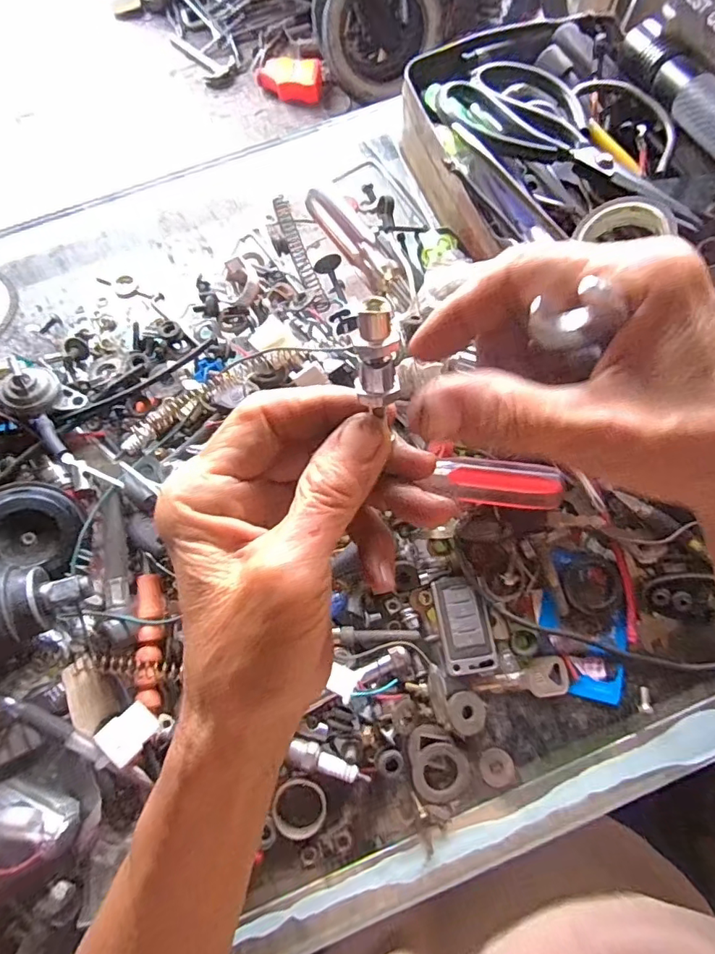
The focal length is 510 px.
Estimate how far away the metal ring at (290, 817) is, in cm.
29.6
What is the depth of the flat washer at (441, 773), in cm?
30.0
